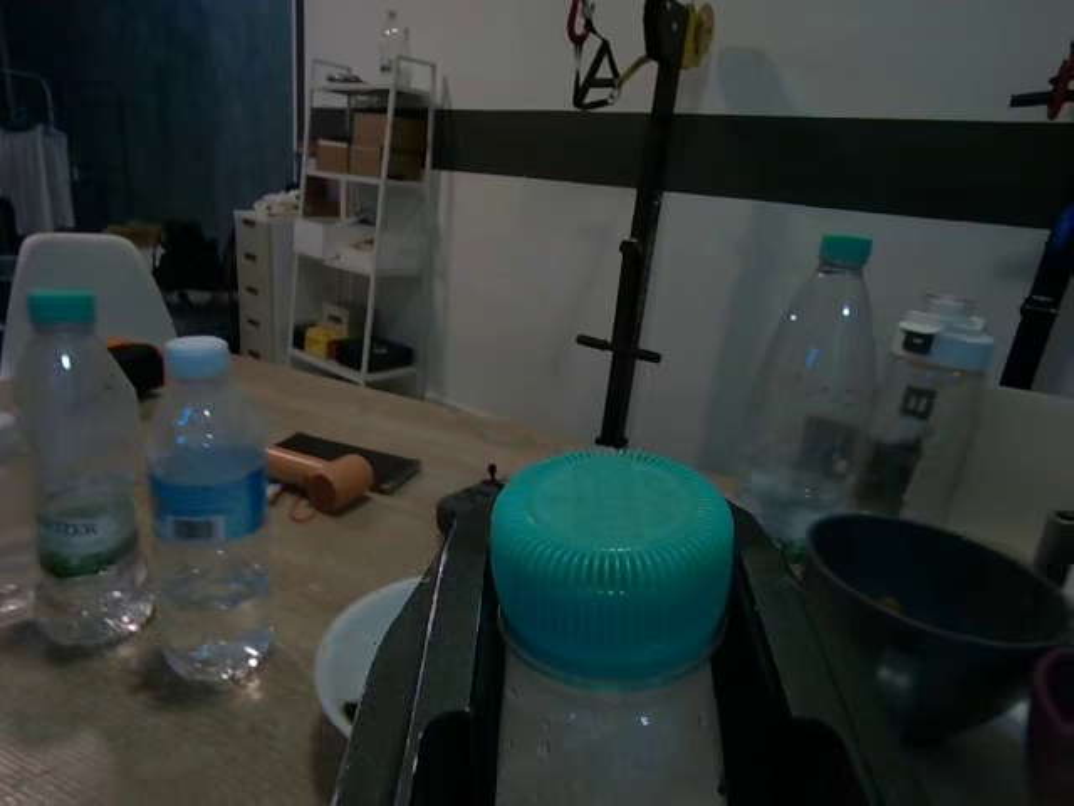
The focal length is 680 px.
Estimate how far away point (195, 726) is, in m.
0.345
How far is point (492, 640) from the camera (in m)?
0.073
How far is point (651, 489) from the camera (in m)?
0.081
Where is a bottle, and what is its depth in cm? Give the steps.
Location: (207, 437)
Edges: (202, 336), (214, 682)
Size in the image = sqrt((214 - 202)^2 + (682 - 336)^2) = 346 px
Real size: about 18.8 cm
Depth = focal length * real size / size in the image = 680 * 18.8 / 346 = 36.9 cm
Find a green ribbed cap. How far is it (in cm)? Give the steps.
Location: (613, 541)
Edges: (492, 564), (730, 564)
Size in the image = 730 - 492 = 238 px
Real size: about 2.6 cm
Depth = focal length * real size / size in the image = 680 * 2.6 / 238 = 7.4 cm
